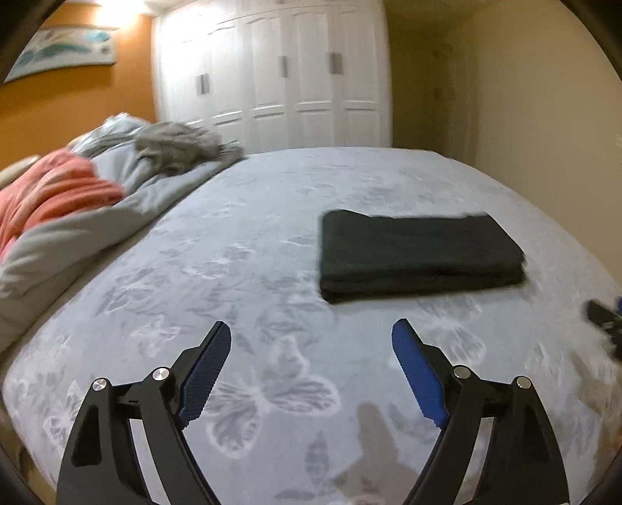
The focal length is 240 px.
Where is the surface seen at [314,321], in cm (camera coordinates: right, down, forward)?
(0.1, 6.7, 26.0)

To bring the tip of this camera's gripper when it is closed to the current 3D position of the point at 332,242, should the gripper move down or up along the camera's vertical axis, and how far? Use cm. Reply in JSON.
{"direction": "up", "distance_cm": 5.9}

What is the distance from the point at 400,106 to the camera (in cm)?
327.9

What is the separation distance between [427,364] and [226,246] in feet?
1.333

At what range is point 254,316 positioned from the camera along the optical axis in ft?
0.888

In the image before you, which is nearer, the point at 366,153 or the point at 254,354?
the point at 254,354

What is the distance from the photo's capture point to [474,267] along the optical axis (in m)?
0.251

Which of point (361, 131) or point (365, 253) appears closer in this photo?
point (365, 253)

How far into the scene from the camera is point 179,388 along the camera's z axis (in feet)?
0.214

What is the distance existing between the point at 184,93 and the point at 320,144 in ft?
4.909

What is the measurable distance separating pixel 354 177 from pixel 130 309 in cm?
71.8

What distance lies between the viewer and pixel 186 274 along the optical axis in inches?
13.94

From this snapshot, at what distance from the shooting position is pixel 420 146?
12.053ft

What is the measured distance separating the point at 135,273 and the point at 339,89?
207.0 cm

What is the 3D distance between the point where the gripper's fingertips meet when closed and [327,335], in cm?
12.0

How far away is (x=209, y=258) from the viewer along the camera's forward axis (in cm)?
39.1

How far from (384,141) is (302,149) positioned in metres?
0.951

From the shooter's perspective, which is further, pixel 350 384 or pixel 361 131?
pixel 361 131

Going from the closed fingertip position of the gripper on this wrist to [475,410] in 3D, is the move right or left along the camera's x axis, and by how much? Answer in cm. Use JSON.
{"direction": "right", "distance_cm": 5.0}

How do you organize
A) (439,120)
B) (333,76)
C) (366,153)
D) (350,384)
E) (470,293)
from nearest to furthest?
(350,384)
(470,293)
(366,153)
(333,76)
(439,120)

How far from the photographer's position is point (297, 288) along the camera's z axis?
0.309 metres

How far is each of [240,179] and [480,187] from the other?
2.962ft

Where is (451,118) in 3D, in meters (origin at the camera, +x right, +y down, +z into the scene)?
(1.912, -1.970, 2.481)

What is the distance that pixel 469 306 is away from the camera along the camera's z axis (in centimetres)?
25.0

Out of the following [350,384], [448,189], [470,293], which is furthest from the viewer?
[448,189]

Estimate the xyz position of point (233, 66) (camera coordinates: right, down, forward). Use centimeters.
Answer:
(-73.3, -176.8, 156.0)

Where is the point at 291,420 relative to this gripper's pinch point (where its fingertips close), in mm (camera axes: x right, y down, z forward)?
(-18, 96, 35)
